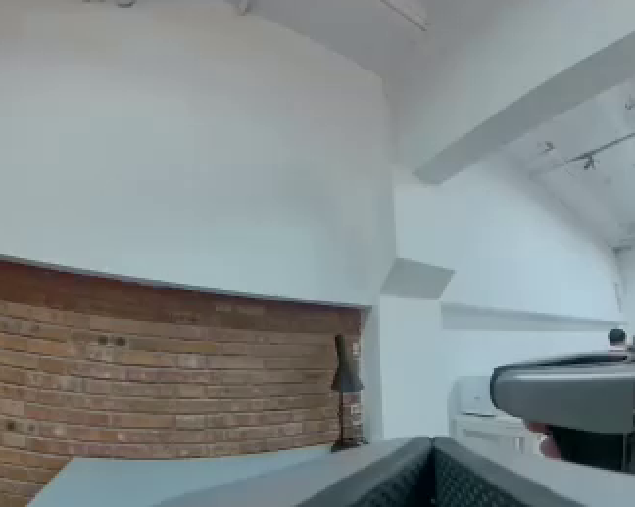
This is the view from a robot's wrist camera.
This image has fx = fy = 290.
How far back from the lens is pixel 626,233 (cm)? around 289.2 centimeters
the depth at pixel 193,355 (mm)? around 1220 millimeters
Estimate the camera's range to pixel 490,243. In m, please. around 1.799 meters
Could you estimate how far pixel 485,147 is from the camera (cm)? around 121.0 centimeters
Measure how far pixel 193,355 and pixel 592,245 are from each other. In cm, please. around 391.2 centimeters
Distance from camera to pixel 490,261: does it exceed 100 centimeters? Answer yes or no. yes
